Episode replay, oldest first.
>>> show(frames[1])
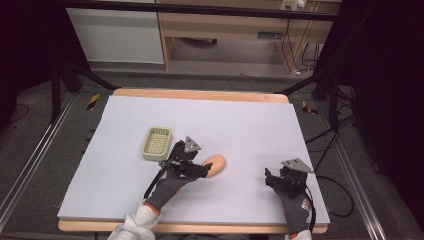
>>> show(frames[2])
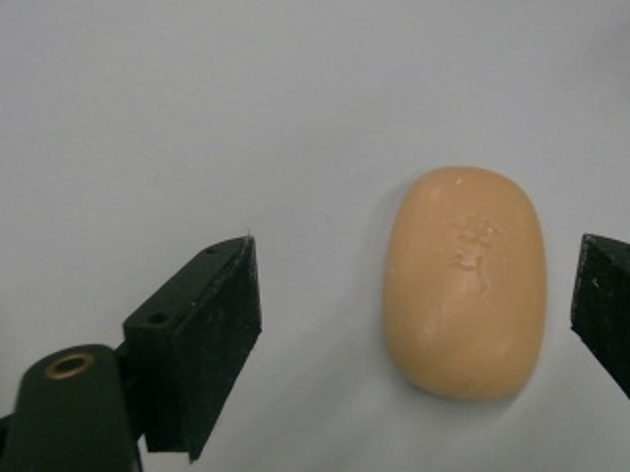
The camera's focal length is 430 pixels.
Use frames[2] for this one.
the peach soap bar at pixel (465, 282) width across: 6 cm
